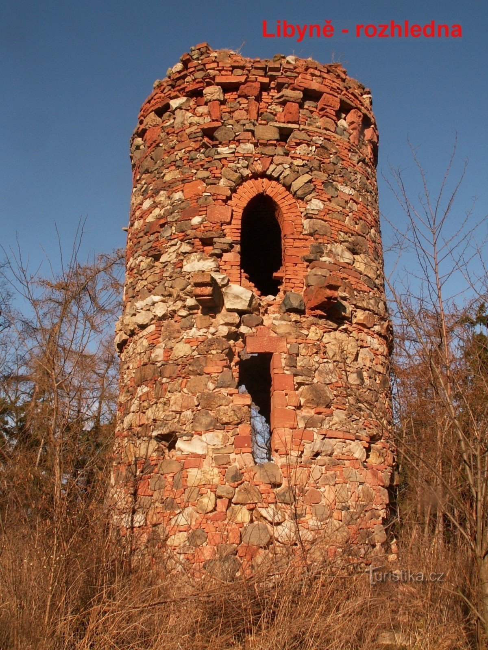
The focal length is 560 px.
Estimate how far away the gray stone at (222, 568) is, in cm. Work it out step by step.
Edge pixels: (204, 566), (240, 566)
Real size ≈ 34.7 cm
Size in pixels = 240 - 204 = 36 px
Depth = focal length × real size / size in pixels = 560 × 34.7 / 36 = 539.8 cm
